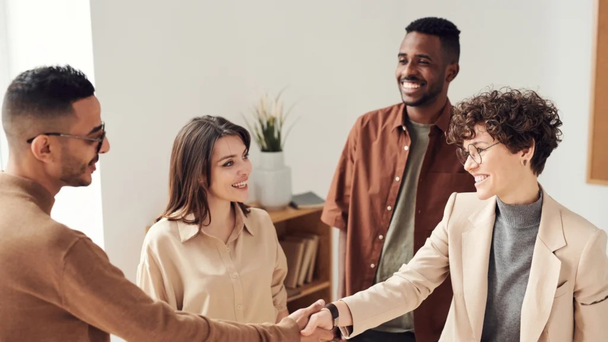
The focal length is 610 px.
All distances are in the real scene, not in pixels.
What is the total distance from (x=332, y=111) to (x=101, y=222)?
72.5 inches

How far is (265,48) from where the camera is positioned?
147 inches

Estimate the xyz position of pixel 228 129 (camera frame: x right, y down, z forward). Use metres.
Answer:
(-0.27, -0.15, 2.22)

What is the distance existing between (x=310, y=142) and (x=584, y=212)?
1.75 meters

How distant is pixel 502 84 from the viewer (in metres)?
3.71

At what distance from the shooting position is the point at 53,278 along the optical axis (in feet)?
4.62

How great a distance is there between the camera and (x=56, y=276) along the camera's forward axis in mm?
1410

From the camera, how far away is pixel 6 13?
10.3 feet

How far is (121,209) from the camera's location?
121 inches

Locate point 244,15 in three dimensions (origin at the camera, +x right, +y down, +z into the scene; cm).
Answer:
(-35, -91, 359)

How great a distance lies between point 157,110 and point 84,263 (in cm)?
183

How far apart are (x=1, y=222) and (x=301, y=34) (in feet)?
9.23

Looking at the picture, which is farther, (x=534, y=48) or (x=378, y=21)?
(x=378, y=21)

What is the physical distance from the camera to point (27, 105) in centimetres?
151

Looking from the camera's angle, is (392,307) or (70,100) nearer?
(70,100)

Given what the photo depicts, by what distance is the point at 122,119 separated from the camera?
302 centimetres

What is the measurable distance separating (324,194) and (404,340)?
205 centimetres

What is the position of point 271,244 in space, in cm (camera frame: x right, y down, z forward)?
(-12, 28, 232)

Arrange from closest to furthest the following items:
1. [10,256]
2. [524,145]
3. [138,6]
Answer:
[10,256]
[524,145]
[138,6]

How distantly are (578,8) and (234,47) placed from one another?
1.89 m

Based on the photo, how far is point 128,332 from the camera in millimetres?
1550

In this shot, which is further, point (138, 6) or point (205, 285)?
point (138, 6)

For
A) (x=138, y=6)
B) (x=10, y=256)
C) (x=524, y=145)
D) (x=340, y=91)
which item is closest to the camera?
(x=10, y=256)
